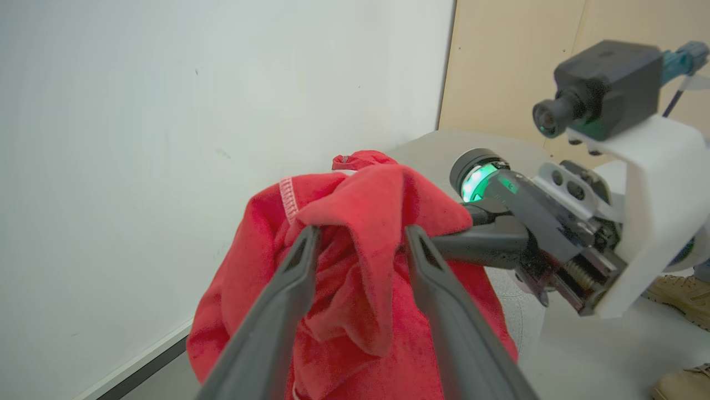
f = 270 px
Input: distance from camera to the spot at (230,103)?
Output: 577 mm from the camera.
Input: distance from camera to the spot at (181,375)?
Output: 604 mm from the camera.
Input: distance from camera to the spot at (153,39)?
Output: 435 mm from the camera.
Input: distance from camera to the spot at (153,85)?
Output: 453 mm from the camera.
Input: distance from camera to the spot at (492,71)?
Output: 1208 mm from the camera.
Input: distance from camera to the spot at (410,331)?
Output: 123 mm from the camera.
